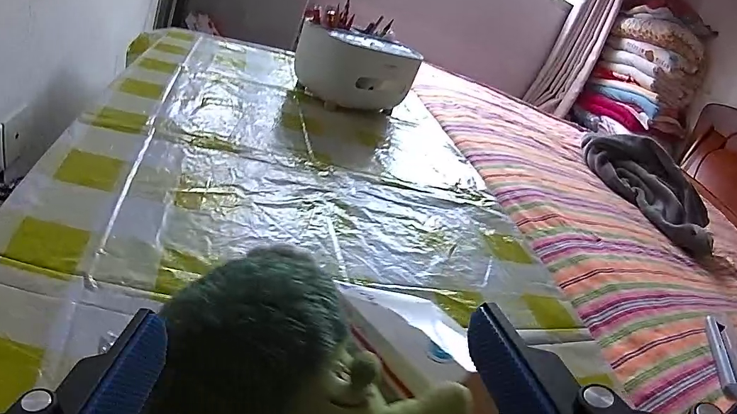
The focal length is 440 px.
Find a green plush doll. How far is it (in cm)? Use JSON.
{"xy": [275, 392], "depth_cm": 13.8}
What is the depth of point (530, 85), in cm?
275.0
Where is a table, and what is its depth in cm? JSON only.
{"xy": [247, 165], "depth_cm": 45.3}
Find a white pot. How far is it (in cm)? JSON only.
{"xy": [357, 69], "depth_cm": 65.6}
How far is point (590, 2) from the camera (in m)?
2.294
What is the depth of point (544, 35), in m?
2.577
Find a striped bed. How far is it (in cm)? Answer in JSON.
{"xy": [637, 250], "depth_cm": 59.2}
